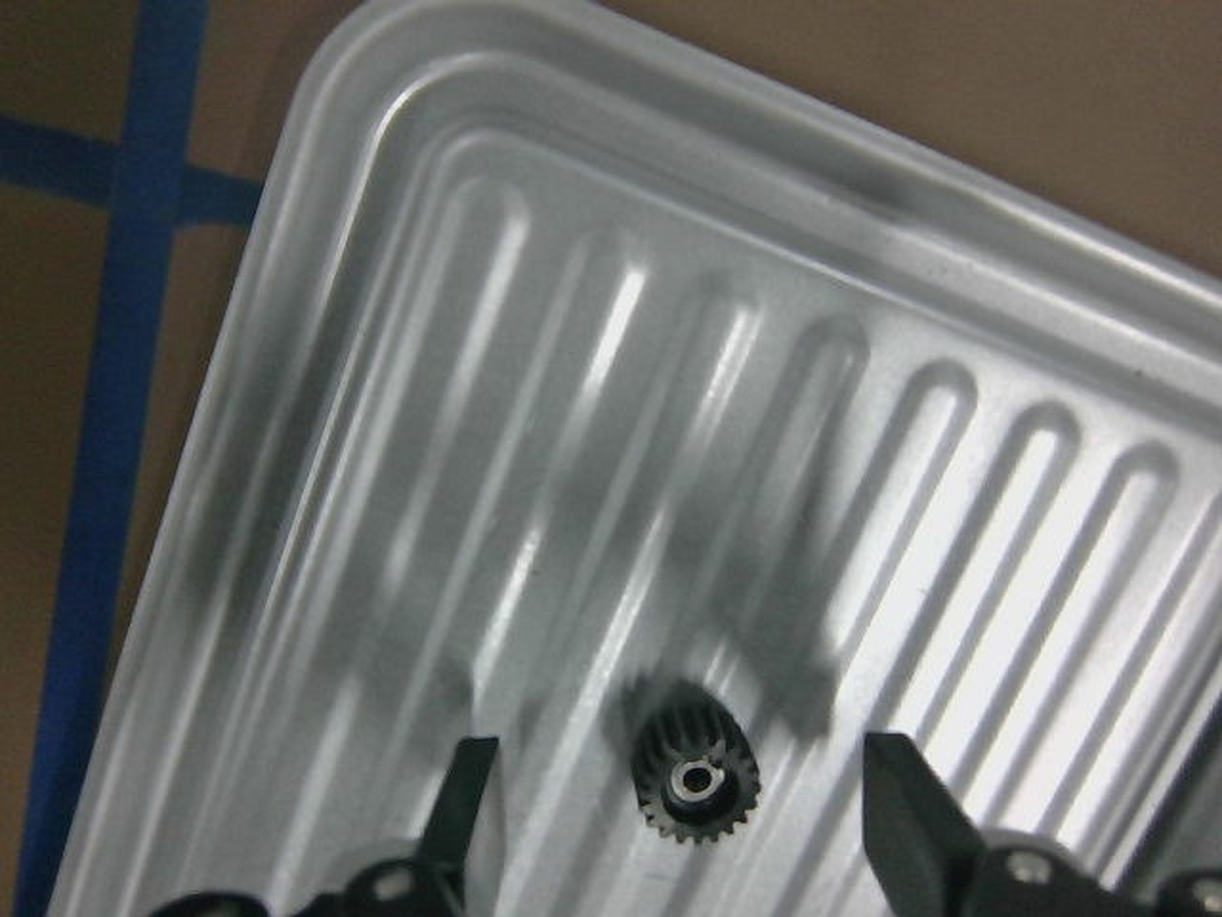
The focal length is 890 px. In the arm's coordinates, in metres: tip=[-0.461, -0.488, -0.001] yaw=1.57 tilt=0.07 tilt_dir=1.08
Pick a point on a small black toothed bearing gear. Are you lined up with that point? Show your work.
Small black toothed bearing gear: at (694, 763)
Spot straight below the gripper: (680, 778)
Gap right in the picture ≈ 0.001 m
Gap up in the picture ≈ 0.006 m
Picture right, in the arm's axes = (cos(yaw), sin(yaw)) = (cos(1.57), sin(1.57)) = (0.001, 1.000)
Picture up, in the arm's axes = (-sin(yaw), cos(yaw)) = (-1.000, 0.001)
Move = gap right × picture right + gap up × picture up = 0.001 × (0.001, 1.000) + 0.006 × (-1.000, 0.001) = (-0.006, 0.001) m
New position = tip + move = (-0.461, -0.488) + (-0.006, 0.001) = (-0.467, -0.487) m
Length of the move = √((-0.006)² + 0.001²) = 0.006 m
Lined up (within 0.02 m)? 0.006 < 0.02, so yes
